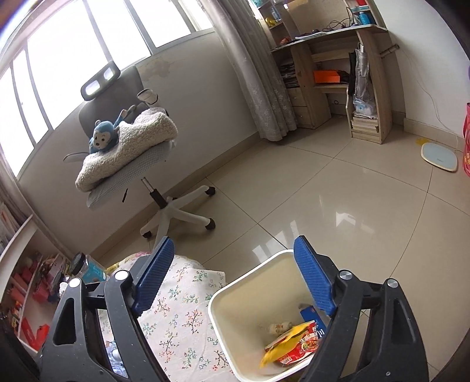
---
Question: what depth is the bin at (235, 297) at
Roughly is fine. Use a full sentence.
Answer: From the viewpoint of this photo, the bin at (235, 297) is 13 inches away.

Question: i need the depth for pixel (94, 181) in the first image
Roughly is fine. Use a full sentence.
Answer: Pixel (94, 181) in the first image lies at roughly 24 inches from the camera.

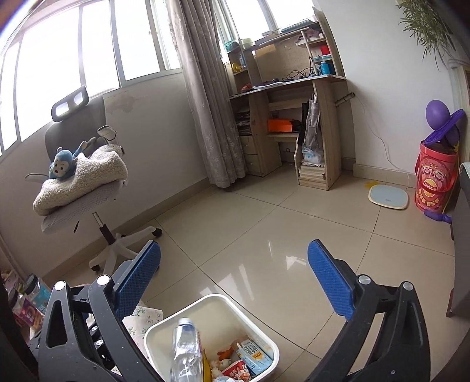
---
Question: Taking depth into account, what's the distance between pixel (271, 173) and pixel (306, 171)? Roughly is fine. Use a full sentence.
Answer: The distance from pixel (271, 173) to pixel (306, 171) is 17 inches.

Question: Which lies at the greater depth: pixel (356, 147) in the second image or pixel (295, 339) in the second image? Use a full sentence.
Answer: Out of pixel (356, 147) in the second image and pixel (295, 339) in the second image, the one further from the camera is pixel (356, 147) in the second image.

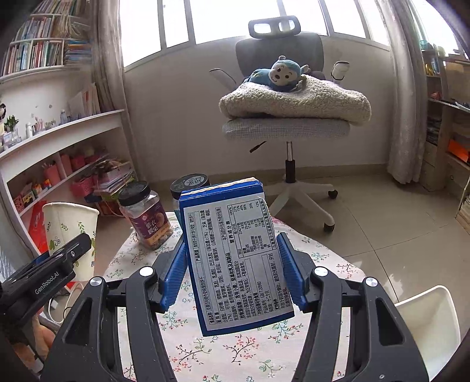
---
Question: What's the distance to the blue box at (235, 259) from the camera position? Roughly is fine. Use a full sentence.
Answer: Measured from the camera, the blue box at (235, 259) is 4 inches away.

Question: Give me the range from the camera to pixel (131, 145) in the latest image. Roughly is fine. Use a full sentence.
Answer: Pixel (131, 145) in the latest image is at a depth of 46 inches.

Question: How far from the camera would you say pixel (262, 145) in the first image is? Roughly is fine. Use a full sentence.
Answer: The z-distance from the camera to pixel (262, 145) in the first image is 57 inches.

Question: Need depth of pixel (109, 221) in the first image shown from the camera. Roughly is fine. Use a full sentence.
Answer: Pixel (109, 221) in the first image shown is at a depth of 47 inches.

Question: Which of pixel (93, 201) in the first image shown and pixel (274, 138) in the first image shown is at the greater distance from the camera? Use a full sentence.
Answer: Of pixel (93, 201) in the first image shown and pixel (274, 138) in the first image shown, the one with the larger depth is pixel (274, 138) in the first image shown.

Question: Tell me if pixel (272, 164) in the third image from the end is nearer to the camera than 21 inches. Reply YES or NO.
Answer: NO

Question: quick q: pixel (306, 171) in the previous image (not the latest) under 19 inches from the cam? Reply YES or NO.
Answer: NO

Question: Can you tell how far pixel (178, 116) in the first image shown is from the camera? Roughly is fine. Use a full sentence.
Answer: The depth of pixel (178, 116) in the first image shown is 47 inches.

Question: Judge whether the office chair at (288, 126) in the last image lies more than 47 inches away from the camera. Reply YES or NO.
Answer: NO

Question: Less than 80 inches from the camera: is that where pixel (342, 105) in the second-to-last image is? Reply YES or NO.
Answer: YES

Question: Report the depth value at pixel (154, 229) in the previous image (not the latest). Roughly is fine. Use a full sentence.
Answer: Pixel (154, 229) in the previous image (not the latest) is at a depth of 42 inches.

